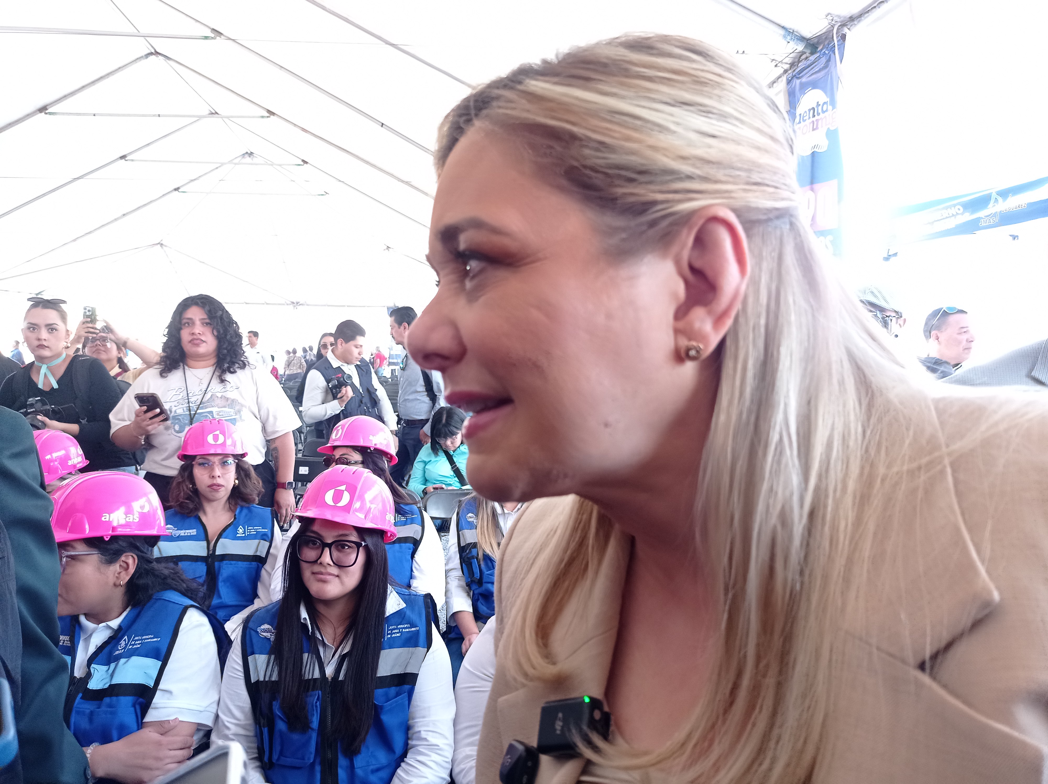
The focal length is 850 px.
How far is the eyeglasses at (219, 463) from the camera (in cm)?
269.0
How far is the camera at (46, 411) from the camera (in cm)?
314.0
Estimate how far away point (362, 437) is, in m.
2.679
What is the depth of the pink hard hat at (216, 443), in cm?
272.0
